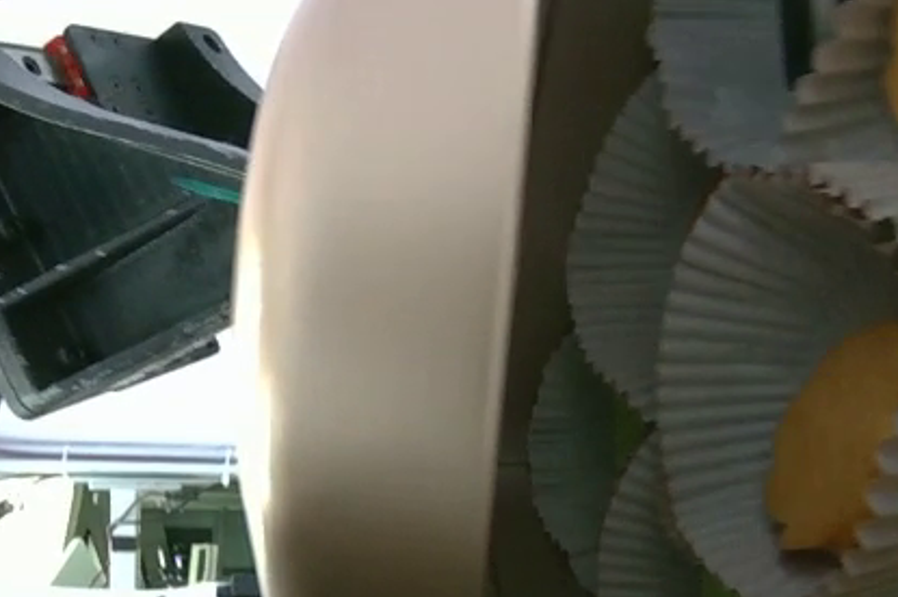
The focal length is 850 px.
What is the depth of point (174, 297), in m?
0.18
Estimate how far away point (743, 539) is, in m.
0.14
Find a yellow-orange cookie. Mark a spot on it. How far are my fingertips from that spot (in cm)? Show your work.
Where the fingertips would meet: at (378, 527), depth ≈ 14.9 cm
Yellow-orange cookie: at (834, 427), depth ≈ 13.2 cm
Forward = object depth − fingertip depth = 13.2 − 14.9 = -1.7 cm
Right of the fingertips ≈ 7.1 cm
Down from the fingertips ≈ -1.8 cm
Total distance = √(forward² + right² + down²) = √((-1.7)² + 7.1² + (-1.8)²) = 7.5 cm
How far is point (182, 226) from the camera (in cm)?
17.8
